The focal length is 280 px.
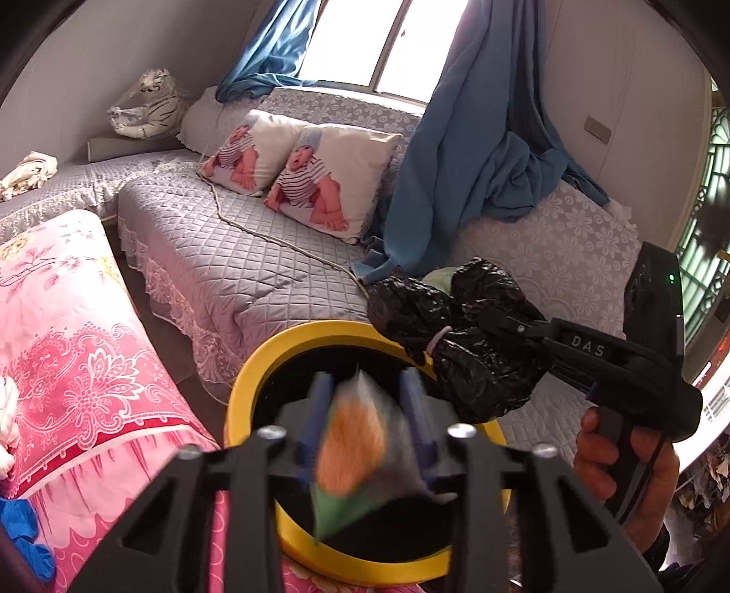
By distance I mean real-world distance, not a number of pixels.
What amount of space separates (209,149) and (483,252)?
4.943ft

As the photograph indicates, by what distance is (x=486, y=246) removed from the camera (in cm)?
77.7

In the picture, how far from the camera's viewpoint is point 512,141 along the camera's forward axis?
0.70m

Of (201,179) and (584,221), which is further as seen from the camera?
(201,179)

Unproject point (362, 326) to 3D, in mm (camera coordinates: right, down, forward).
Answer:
(-3, 19, 326)

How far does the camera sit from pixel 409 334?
0.20 m

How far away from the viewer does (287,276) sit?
563 millimetres

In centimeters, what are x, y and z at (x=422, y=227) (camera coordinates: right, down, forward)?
(15.5, -22.4, 73.1)

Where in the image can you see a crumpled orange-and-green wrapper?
(351, 447)

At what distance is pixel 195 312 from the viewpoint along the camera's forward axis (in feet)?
1.63

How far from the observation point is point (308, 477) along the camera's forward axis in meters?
0.07

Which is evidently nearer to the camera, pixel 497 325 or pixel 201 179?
pixel 497 325

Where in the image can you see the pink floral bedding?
[82, 356]

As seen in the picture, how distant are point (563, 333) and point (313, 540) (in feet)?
0.63

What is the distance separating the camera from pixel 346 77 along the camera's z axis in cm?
128.1

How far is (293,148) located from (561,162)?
961mm

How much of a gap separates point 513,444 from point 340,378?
312 millimetres

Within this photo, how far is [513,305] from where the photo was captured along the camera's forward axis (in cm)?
18.8

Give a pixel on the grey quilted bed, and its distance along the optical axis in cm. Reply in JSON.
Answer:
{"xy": [237, 269], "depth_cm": 51.6}

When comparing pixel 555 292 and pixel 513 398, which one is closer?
pixel 513 398
